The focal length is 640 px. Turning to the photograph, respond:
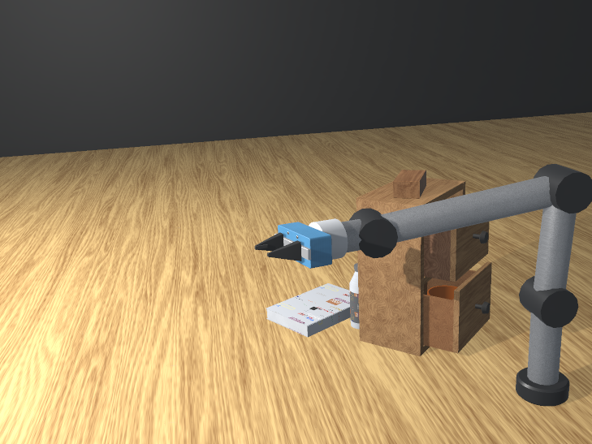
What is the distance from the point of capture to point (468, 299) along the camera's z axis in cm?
137.3

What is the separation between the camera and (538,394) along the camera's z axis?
1.180m

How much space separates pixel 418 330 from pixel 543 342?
27.9cm

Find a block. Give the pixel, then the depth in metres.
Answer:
[409, 183], 1.349 metres

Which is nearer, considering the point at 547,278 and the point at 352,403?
the point at 547,278

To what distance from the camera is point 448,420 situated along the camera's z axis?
1157 millimetres

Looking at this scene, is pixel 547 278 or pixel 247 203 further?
pixel 247 203

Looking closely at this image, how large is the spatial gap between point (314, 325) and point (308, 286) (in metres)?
0.299

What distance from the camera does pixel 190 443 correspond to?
1128mm

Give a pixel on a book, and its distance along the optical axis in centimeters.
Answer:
[313, 310], 157.9 centimeters

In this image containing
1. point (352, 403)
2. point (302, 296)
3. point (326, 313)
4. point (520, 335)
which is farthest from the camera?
point (302, 296)

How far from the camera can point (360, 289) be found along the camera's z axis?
143.5 centimetres

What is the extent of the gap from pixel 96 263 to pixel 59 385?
2.609ft

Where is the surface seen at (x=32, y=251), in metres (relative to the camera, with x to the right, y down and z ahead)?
(-0.935, 0.104, 2.255)

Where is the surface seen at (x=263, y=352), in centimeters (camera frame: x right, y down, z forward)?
(-7.4, 29.6, 144.1)

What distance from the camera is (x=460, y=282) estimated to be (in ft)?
4.988

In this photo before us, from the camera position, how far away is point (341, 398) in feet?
4.078

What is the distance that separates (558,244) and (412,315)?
0.367 metres

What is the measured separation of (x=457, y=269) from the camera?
4.335 feet
